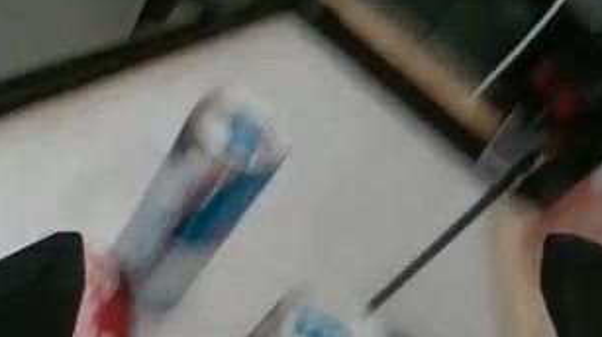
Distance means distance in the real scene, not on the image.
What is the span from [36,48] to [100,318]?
1648mm

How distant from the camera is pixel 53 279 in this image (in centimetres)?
9.1

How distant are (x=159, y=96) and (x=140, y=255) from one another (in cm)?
20.4

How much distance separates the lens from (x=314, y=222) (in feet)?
1.690

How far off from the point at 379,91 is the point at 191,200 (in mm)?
455

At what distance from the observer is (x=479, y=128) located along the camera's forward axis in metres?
0.771

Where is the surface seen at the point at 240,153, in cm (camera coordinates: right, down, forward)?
(-3.0, -0.7, 30.3)

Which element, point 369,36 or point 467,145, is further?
point 369,36

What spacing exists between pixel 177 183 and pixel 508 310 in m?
0.170

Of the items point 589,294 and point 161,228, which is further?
point 161,228

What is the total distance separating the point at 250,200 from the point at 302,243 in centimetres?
17.1

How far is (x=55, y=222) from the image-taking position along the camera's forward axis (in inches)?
15.02

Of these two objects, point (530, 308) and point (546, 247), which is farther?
point (530, 308)

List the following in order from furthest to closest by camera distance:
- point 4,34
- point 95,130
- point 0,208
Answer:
point 4,34 > point 95,130 > point 0,208

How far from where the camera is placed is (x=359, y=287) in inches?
19.27

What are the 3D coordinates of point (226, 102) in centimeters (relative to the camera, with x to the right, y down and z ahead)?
(-3.9, -3.4, 32.1)

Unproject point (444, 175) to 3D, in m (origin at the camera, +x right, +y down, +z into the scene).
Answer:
(0.148, 0.007, 0.679)

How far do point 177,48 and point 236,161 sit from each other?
303 millimetres

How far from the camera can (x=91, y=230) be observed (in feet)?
1.286

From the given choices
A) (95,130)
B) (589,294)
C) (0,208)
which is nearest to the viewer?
(589,294)

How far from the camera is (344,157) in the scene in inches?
23.71

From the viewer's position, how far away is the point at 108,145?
448 mm

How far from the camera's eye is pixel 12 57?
1.661m
